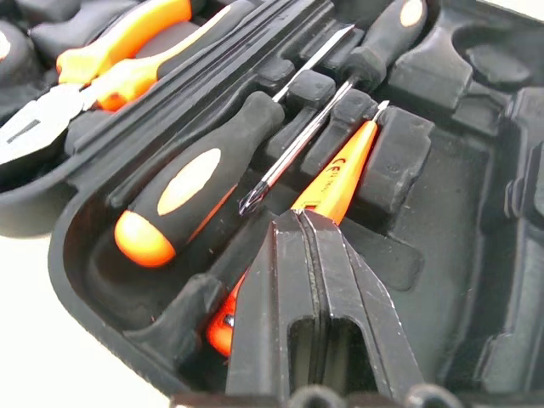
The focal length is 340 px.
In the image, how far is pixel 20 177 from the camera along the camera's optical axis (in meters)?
0.119

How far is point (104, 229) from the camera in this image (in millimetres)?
108

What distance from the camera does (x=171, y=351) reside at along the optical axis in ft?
0.277

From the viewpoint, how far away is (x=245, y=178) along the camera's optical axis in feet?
0.457

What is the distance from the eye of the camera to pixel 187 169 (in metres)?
0.112

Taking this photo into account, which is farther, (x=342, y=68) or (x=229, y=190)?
(x=342, y=68)

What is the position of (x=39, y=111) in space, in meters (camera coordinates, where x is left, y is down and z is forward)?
(0.090, -0.036, 0.128)

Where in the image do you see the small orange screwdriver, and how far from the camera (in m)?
(327, 191), 0.115 m

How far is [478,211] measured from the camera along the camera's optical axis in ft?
0.446

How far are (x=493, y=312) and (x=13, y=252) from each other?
0.542 ft

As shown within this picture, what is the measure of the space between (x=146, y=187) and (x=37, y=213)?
3.7 centimetres

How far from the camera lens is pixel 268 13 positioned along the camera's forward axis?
0.562 feet

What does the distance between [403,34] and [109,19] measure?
0.150m

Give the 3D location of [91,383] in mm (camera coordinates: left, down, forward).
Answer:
(55, 54, 101)

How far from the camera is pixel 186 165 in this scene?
0.113m

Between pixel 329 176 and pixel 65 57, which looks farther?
pixel 65 57

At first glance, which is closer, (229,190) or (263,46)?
(229,190)

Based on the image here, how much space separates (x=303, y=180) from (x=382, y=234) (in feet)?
0.118
